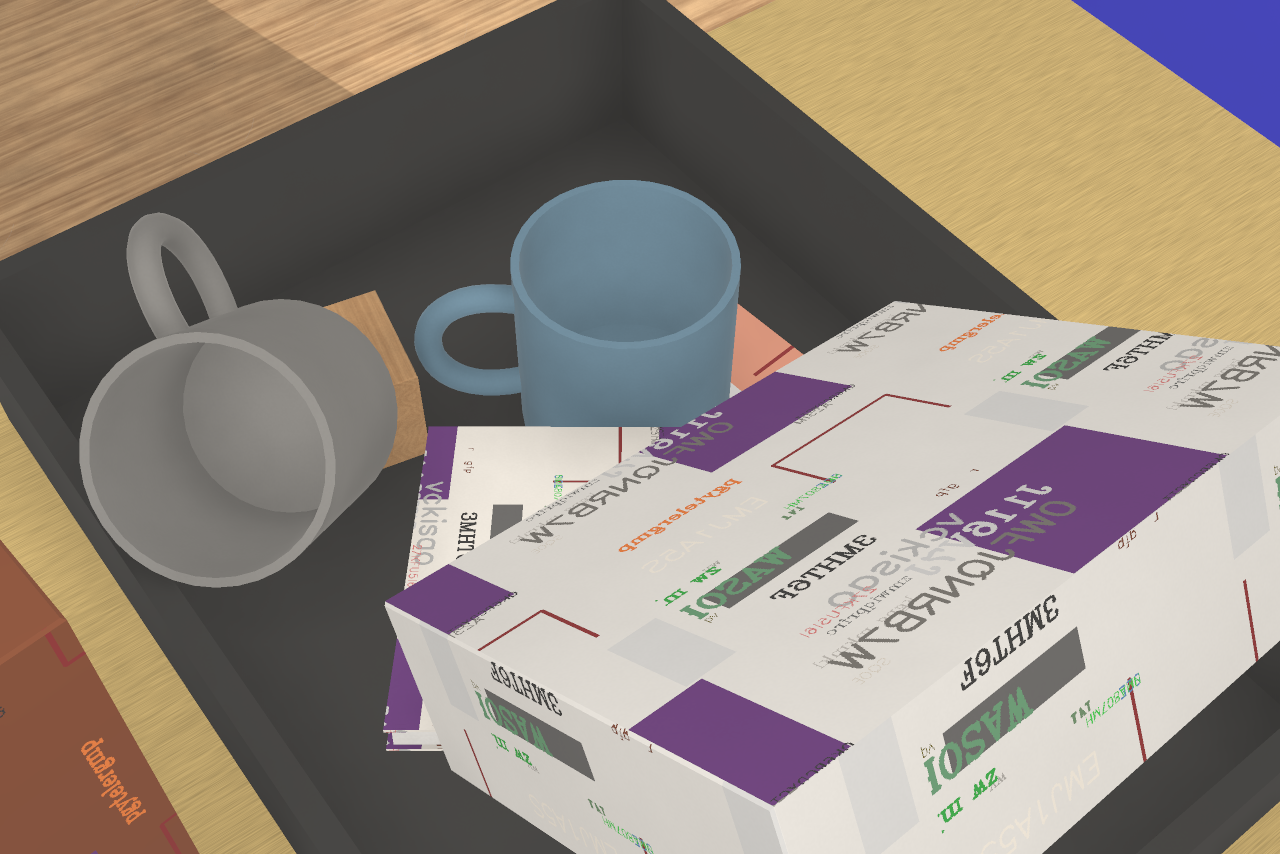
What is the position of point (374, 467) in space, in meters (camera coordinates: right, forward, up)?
(-0.088, 0.517, -0.013)

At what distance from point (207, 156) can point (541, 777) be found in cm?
129.2

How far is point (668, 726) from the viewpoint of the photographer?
32.4 centimetres

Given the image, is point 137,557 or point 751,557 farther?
point 137,557

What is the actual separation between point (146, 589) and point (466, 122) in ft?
0.84

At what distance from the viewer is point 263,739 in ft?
1.44

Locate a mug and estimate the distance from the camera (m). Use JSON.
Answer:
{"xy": [230, 424], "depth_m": 0.538}

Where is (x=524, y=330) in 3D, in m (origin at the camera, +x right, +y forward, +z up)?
(-0.040, 0.539, 0.034)

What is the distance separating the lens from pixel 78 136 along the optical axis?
1.57m

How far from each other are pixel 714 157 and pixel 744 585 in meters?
0.32

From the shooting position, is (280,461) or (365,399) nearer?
(365,399)

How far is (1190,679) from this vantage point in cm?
36.4

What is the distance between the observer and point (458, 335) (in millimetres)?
623

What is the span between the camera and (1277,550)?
0.38m

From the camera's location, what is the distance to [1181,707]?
363mm

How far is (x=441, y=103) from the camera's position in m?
0.62

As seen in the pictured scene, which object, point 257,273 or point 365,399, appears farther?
point 257,273

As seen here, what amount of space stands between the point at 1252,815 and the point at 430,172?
394mm
